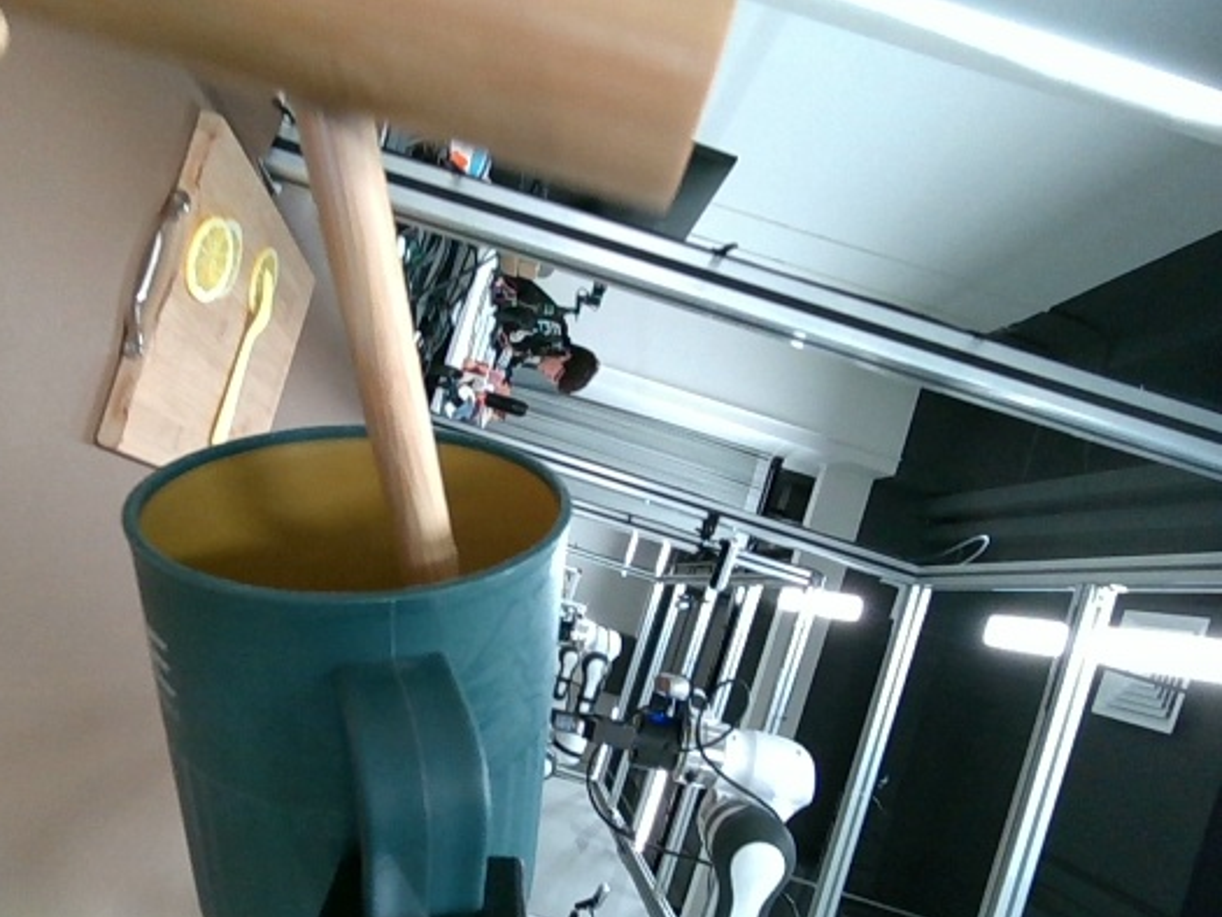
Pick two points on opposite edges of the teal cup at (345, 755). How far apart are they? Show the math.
Physical size ≈ 6.7 cm
Edges: (167, 738), (540, 774)
Size in pixels = sqrt((540 - 167)^2 + (774 - 738)^2) = 375 px
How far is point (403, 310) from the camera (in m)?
0.134
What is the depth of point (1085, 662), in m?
1.358
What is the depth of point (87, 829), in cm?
81.1
